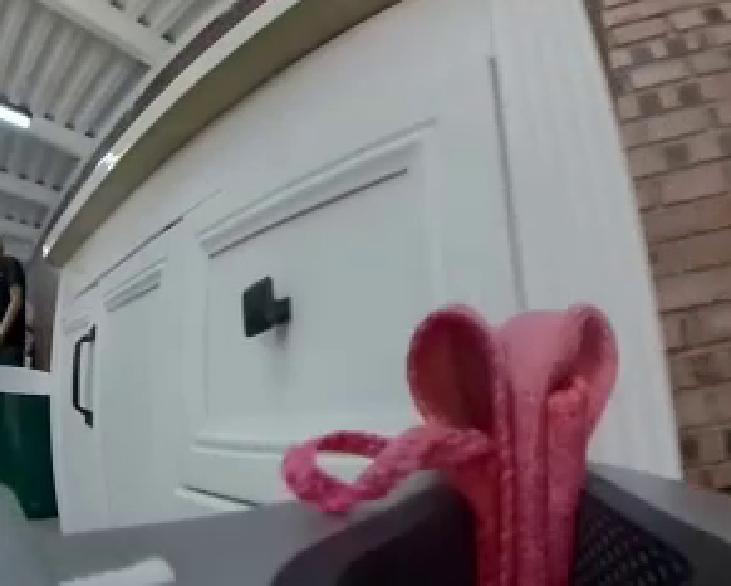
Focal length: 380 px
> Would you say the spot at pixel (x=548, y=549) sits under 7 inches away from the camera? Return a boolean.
true
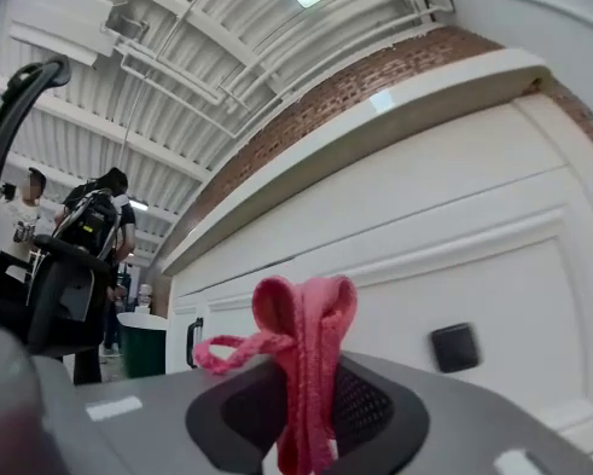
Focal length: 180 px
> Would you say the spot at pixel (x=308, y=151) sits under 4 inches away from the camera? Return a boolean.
false
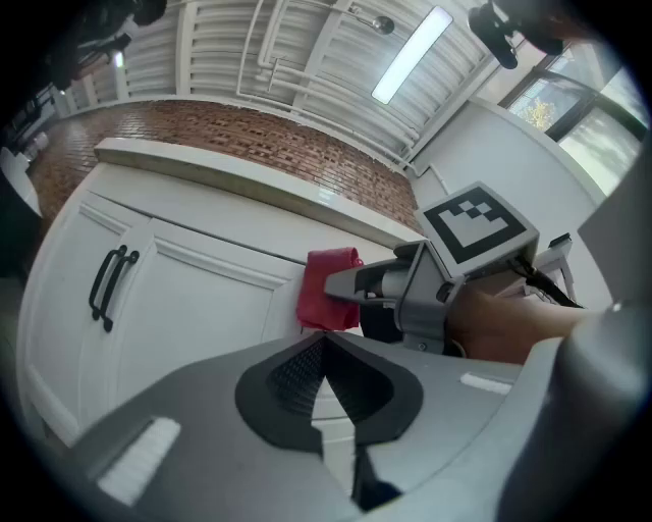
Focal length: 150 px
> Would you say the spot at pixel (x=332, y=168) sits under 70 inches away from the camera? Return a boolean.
true
